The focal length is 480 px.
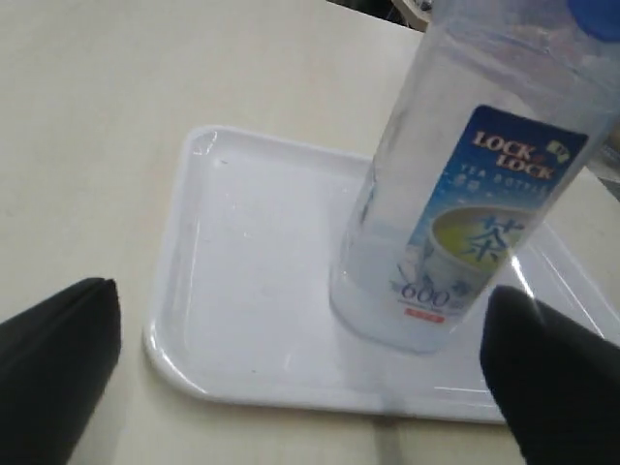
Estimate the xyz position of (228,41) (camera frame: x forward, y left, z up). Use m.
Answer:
(0.452, 0.075, 0.160)

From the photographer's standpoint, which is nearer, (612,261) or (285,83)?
(612,261)

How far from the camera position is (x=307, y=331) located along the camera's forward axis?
0.655 feet

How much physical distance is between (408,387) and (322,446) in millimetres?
46

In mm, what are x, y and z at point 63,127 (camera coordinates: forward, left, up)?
(264, 134, 46)

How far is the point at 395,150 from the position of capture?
0.176m

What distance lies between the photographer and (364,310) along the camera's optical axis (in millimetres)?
205

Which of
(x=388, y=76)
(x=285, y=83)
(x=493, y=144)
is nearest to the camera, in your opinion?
(x=493, y=144)

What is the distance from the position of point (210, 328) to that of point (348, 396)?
0.058 meters

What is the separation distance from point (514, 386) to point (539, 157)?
7.9 cm

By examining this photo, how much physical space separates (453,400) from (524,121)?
11.4 centimetres

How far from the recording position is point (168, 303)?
18.9 centimetres

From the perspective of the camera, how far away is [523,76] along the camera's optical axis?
0.140m

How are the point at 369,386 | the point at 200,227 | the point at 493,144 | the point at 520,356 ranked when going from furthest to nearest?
the point at 200,227
the point at 369,386
the point at 493,144
the point at 520,356

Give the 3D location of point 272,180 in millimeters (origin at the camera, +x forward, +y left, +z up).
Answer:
(282, 21, 18)

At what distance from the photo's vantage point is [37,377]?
0.086m

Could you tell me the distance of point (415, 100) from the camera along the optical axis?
166mm

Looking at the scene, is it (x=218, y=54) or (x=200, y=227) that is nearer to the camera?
(x=200, y=227)

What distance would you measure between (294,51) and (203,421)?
0.400 meters

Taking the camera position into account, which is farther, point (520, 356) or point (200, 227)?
point (200, 227)

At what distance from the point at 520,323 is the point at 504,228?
74 millimetres

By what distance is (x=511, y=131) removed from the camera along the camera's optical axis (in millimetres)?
150

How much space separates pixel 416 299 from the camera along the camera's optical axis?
0.193 meters
